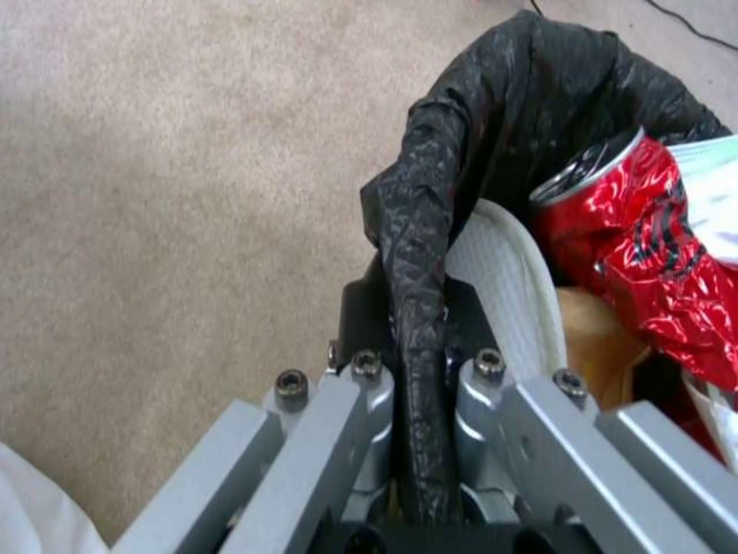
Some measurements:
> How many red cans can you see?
There is one red can.
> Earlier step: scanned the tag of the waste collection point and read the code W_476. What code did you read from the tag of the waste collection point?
W_476
> For the log: distance between the point at (x=669, y=51) and the crushed red can near (x=653, y=261)?
1.322 metres
> Which object lies further away from the lens, the crushed red can near (x=653, y=261) or the point at (x=669, y=51)?
The point at (x=669, y=51)
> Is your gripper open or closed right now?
It is closed, pinching the black plastic between its fingers.
> Please identify which of the point at (x=595, y=275) and the point at (x=312, y=238) is nearest the camera.
The point at (x=595, y=275)
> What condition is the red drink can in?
Crushed and crumpled
